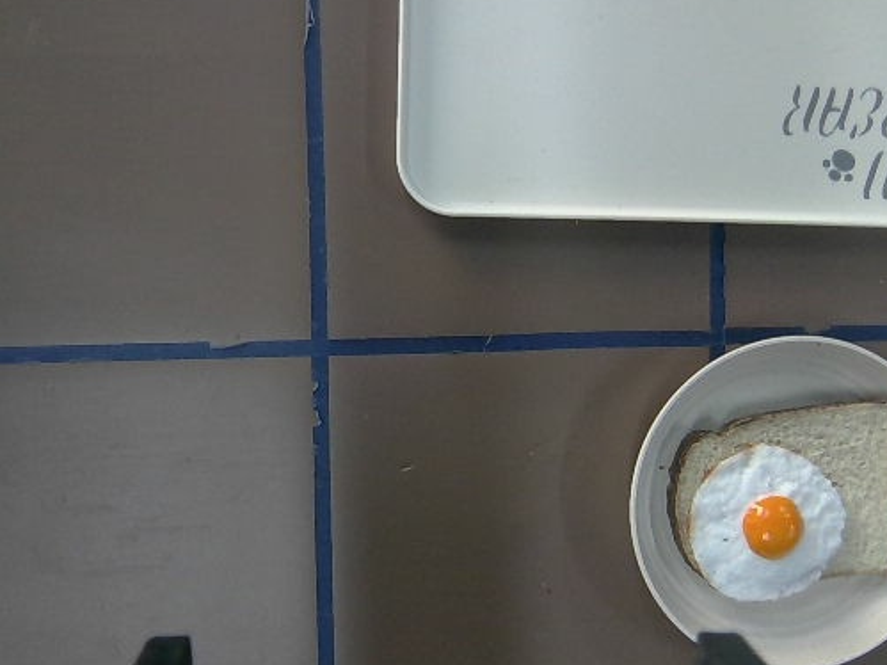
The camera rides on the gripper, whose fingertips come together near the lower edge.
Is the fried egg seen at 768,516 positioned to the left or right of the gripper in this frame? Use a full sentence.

The lateral correction needed for the fried egg seen at 768,516 is to the right.

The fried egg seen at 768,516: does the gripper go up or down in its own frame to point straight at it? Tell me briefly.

Move down.

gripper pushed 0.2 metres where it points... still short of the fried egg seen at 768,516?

yes

